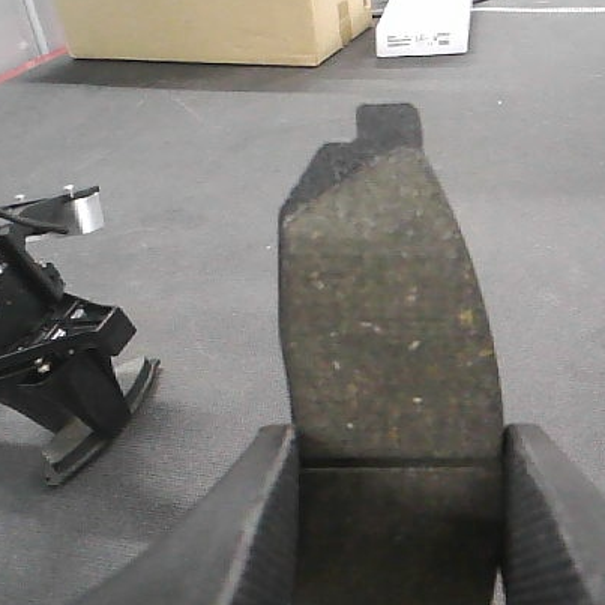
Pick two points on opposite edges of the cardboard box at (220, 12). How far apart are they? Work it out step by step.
True size ≈ 50.9 cm
Edge pixels: (59, 12), (370, 12)
Size in pixels = 370 − 59 = 311 px
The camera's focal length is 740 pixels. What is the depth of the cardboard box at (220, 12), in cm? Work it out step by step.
Depth = focal length × true size ÷ size in pixels = 740 × 50.9 ÷ 311 = 121.1 cm
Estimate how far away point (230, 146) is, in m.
0.892
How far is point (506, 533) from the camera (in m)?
0.117
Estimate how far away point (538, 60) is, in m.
1.090
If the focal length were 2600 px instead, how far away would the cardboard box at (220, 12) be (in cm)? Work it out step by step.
Depth = focal length × true size ÷ size in pixels = 2600 × 50.9 ÷ 311 = 425.5 cm
